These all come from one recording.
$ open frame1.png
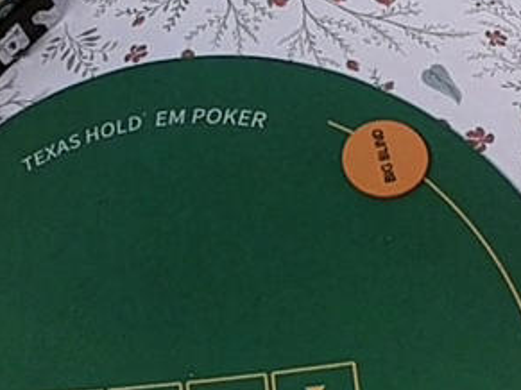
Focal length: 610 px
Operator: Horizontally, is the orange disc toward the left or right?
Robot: right
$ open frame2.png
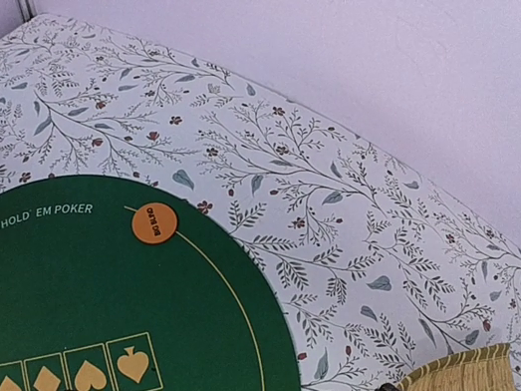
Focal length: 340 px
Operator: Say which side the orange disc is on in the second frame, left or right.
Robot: left
